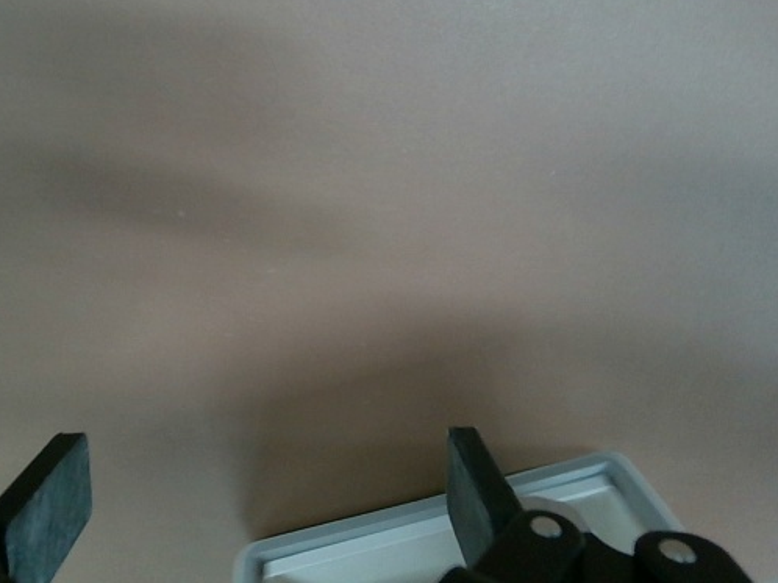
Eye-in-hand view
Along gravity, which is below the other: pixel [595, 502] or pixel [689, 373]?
pixel [689, 373]

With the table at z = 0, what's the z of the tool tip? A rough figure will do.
199 mm

